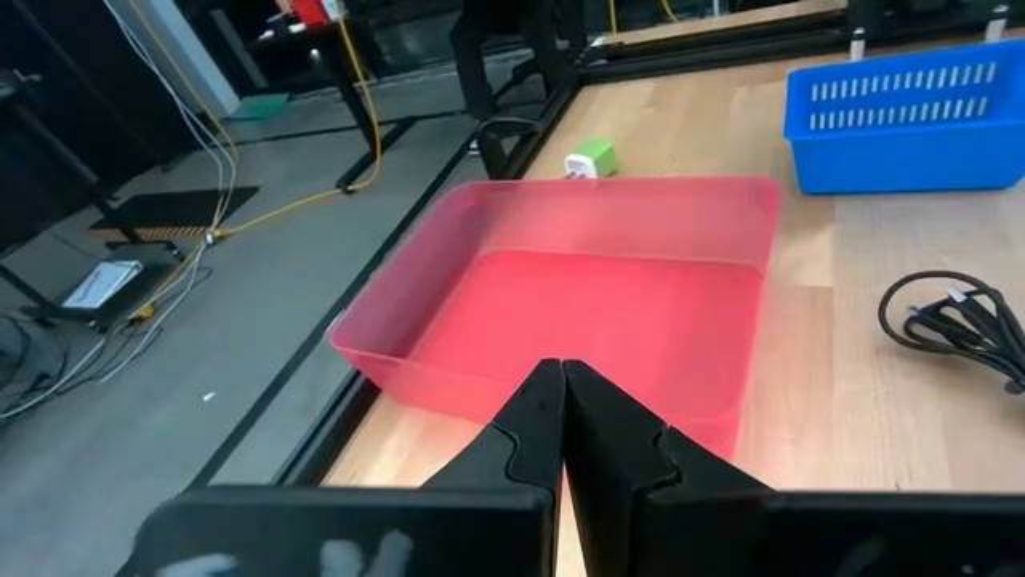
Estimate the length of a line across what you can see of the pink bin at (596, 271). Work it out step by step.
Actual size ≈ 25.9 cm
Edge pixels: (385, 264), (757, 320)
Size in pixels = √((757 − 385)² + (320 − 264)²) = 376 px
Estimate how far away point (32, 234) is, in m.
3.053
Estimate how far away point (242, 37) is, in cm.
377.9
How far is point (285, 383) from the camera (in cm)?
168.9
